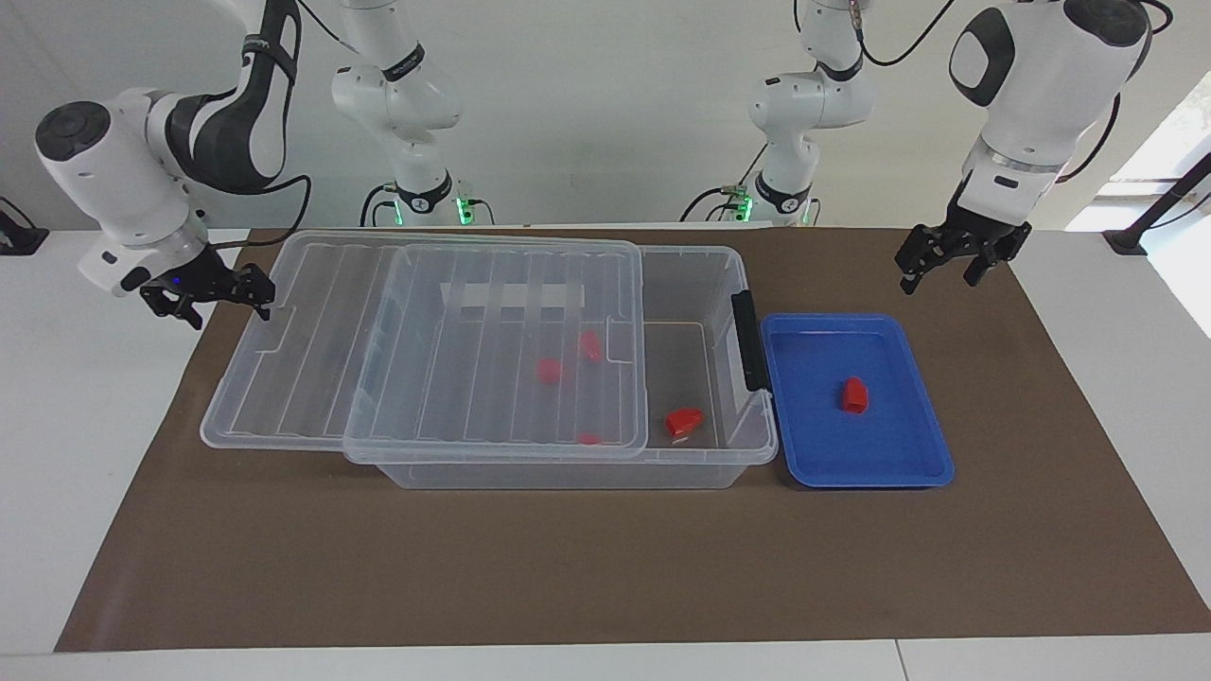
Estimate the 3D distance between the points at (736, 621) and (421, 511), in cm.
48.6
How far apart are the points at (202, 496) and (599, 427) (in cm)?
63.1
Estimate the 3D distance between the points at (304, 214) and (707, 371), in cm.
157.8
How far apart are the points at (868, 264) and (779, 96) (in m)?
0.386
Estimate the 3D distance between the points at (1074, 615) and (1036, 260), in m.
0.734
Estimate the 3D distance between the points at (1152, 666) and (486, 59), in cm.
178.4
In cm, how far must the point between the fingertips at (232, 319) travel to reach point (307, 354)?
13.4
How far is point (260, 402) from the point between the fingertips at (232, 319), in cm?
16.4
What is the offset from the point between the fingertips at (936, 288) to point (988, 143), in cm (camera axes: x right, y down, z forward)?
-4.4, -13.4, -17.2
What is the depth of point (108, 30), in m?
1.465
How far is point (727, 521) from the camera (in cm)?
88.7
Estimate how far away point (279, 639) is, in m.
0.778
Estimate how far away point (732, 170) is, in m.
1.906
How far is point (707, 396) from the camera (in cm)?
101.3
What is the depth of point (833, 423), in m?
0.981
